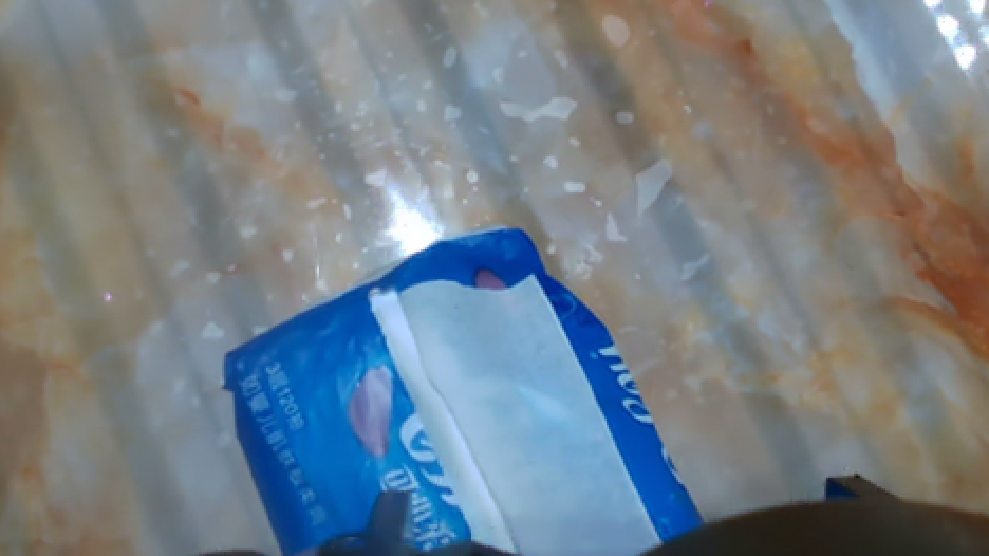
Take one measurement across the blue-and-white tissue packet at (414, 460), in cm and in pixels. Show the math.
True span: about 10.5 cm
Endpoints: (275, 530), (619, 358)
Apparent span = sqrt((619 - 275)^2 + (530 - 358)^2) = 385 px
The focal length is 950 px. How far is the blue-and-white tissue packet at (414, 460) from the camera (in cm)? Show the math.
Distance = focal length * true span / apparent span = 950 * 10.5 / 385 = 25.9 cm
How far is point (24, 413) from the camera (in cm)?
29.2
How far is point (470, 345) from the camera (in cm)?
24.1
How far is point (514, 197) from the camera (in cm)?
30.7
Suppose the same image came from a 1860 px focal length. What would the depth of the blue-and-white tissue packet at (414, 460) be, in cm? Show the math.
Distance = focal length * true span / apparent span = 1860 * 10.5 / 385 = 50.7 cm
